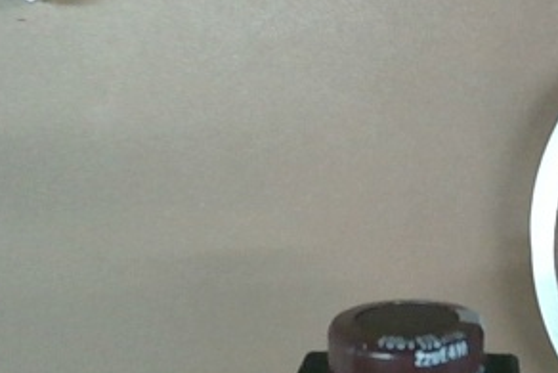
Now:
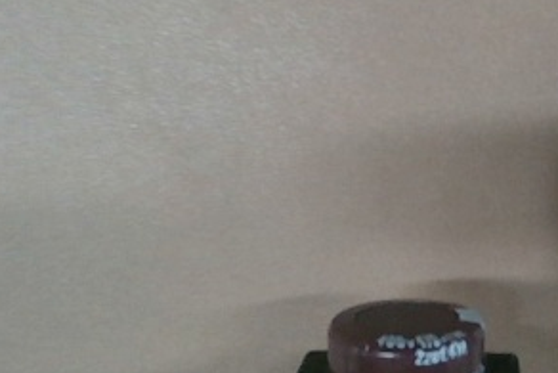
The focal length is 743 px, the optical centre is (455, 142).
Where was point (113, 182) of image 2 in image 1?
[186, 167]
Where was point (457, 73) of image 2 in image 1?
[422, 102]
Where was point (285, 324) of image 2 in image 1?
[299, 270]
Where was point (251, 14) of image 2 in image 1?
[279, 55]
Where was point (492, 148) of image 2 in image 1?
[444, 156]
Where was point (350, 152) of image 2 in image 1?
[345, 154]
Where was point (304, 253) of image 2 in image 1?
[312, 222]
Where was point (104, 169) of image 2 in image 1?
[179, 158]
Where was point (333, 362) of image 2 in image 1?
on the gripper
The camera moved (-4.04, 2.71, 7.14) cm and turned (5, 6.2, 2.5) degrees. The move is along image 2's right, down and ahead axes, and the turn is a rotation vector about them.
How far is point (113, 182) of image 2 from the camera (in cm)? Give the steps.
Match in image 1: (186, 167)
Lens distortion: small
With the camera's turn undone = (186, 167) rotated by (-5, -6.2, -2.5) degrees = (91, 249)
Parallax in y = 249 - 182 = 67 px
Pixels from centre = 249 - 142 = 107 px
Depth = (focal length · move down - pixels from centre · move ahead) / parallax = (743 · 2.71 - 107 · 7.14) / 67 = (2013.53 - 763.98) / 67 = 1249.55 / 67 = 18.6 cm
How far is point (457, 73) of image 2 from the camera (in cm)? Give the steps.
Match in image 1: (422, 102)
Lens distortion: small
With the camera's turn undone = (422, 102) rotated by (-5, -6.2, -2.5) degrees = (340, 170)
Parallax in x = 340 - 457 = -117 px
Pixels from centre = 340 - 455 = -115 px
Depth = (focal length · move right - pixels from centre · move ahead) / parallax = (743 · (-4.04) - (-115) · 7.14) / (-117) = (-3001.72 - (-821.1)) / (-117) = -2180.62 / (-117) = 18.6 cm
